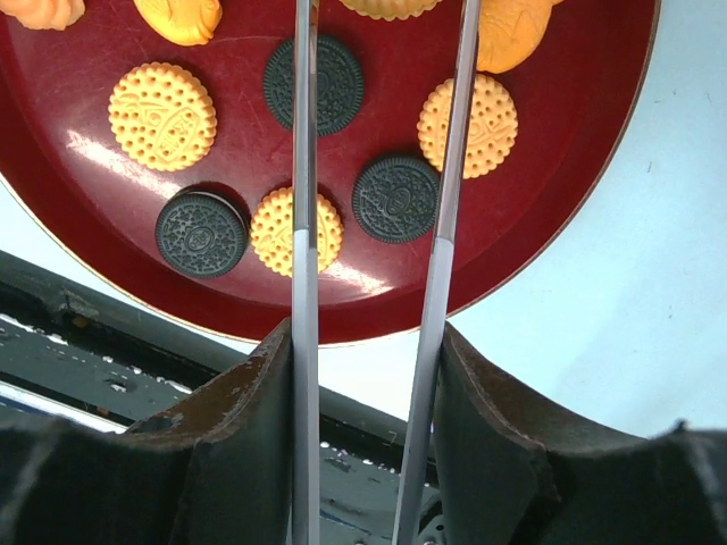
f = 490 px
Q: Is the red plate at [34, 170] nearer to the point the photo was taken from than point [85, 282]?
A: Yep.
Q: Find out if point [368, 143] is farther than 0.44 meters from the camera
A: Nope.
Q: Tell me the distance between the camera and point [374, 405]. (Unit: metres)
A: 0.319 meters.
Q: Estimate, in the real 3D scene, the distance from the red plate at [34, 170] to point [708, 441]. (Unit: metres)
A: 0.279 meters.
